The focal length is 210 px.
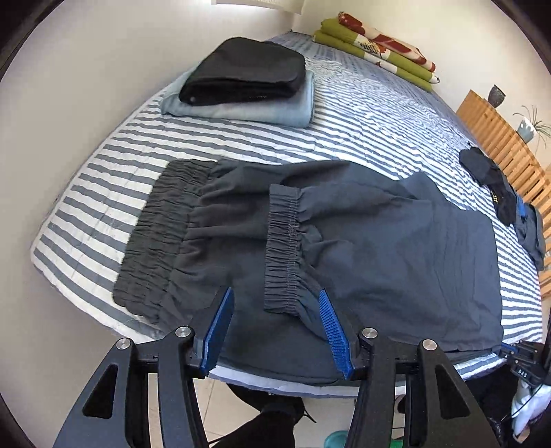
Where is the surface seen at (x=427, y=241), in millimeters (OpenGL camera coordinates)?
(187, -7, -216)

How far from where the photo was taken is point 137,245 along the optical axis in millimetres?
149

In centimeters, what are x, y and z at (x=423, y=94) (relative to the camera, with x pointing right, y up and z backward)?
(92.0, 88.4, -87.6)

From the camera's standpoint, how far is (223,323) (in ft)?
0.298

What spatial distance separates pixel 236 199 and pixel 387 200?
167 mm

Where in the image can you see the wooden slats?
(499, 137)

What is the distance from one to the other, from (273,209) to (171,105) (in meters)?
0.274

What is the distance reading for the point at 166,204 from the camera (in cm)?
16.8

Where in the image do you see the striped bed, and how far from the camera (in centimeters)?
(362, 116), 39.8 centimeters

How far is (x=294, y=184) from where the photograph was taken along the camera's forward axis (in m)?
0.218

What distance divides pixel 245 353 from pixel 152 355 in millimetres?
89

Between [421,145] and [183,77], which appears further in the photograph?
[421,145]

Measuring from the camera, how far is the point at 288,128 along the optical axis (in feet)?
1.050

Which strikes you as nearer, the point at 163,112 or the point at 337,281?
the point at 337,281

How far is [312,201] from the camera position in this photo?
0.202 metres

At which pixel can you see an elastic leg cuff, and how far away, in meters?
(285,248), 0.180 meters

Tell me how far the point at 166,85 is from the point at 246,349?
0.549 meters

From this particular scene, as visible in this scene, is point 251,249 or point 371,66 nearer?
point 251,249

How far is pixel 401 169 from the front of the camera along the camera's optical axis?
32.8cm

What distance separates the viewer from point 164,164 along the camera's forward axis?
244mm
